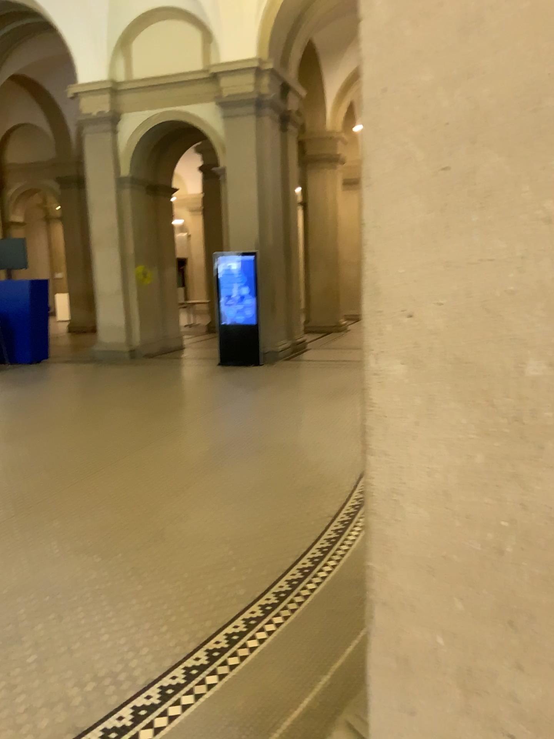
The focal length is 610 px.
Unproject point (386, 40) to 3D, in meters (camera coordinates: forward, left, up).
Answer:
(1.09, -0.19, 0.58)

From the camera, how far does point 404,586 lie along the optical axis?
3.91 ft

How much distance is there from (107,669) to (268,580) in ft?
2.78

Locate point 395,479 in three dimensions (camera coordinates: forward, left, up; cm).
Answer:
(117, -22, -21)

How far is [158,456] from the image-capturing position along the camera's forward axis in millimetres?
4746

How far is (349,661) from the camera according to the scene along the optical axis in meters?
2.22

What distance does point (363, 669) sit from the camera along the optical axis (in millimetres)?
2146

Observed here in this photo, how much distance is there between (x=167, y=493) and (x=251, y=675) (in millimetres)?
1955

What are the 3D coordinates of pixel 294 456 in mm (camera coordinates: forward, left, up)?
(4711, -124, -682)

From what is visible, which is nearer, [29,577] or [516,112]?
[516,112]

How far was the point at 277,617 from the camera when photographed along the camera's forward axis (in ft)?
8.25

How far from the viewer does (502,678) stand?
41.7 inches

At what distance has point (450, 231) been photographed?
102 cm

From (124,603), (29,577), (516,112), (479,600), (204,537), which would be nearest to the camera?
(516,112)

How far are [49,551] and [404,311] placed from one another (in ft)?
8.96

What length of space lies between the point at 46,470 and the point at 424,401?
395 cm

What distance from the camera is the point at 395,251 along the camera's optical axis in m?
1.11

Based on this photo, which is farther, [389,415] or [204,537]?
[204,537]

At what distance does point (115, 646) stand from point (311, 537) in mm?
1248

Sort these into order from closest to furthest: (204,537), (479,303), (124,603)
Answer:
(479,303) < (124,603) < (204,537)

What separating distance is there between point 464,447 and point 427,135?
0.53 metres

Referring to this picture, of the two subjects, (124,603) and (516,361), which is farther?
(124,603)

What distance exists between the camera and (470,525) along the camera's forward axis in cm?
107
